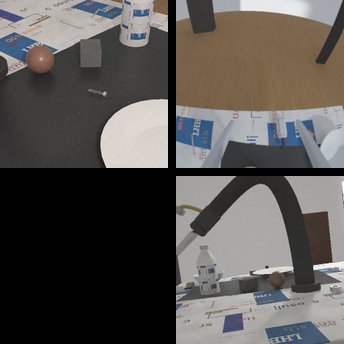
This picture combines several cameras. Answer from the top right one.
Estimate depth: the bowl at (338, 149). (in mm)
226 millimeters
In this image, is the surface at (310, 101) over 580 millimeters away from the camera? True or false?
true
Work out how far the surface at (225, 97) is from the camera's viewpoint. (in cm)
111.5 centimeters
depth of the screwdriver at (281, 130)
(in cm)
25.2 centimeters
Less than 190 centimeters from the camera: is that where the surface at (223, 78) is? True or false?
true
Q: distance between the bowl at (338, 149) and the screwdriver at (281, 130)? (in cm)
22.2 centimeters
